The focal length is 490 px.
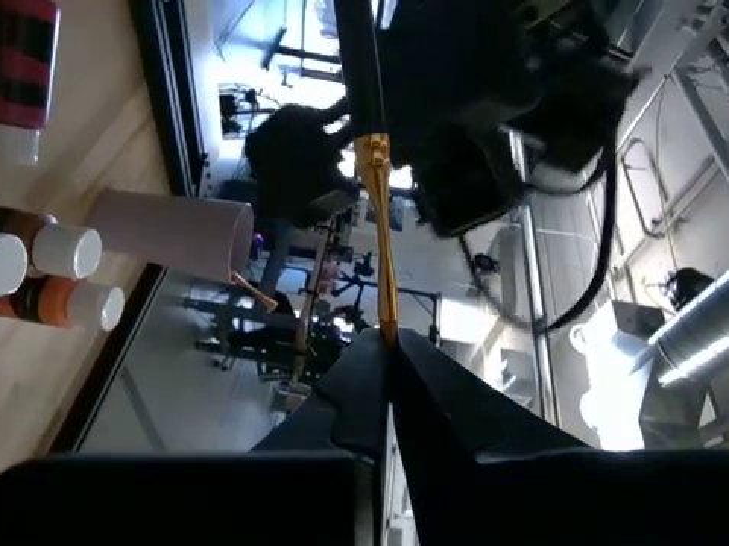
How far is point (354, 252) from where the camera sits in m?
4.10

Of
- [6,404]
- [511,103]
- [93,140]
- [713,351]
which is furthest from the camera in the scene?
[713,351]

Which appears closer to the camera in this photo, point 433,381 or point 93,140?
point 433,381

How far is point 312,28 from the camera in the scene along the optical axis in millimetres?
4438

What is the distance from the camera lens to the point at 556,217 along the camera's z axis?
477.4 centimetres

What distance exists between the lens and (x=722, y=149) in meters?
2.82

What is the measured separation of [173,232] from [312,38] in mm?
4518

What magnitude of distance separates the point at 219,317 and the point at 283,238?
0.75 m

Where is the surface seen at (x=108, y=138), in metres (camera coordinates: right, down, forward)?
(-0.229, -0.120, 0.432)

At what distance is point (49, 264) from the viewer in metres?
0.24

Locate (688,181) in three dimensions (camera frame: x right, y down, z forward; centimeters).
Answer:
(213.1, -60.4, 326.8)

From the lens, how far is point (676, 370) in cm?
240.7

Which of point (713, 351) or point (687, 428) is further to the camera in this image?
point (687, 428)

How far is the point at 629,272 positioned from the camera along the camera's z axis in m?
3.72

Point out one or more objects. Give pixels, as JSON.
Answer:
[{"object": "paintbrush", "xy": [380, 244]}]

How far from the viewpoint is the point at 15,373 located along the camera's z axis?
365 mm

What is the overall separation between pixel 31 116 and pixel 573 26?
296mm

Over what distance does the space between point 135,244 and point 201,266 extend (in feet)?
0.20
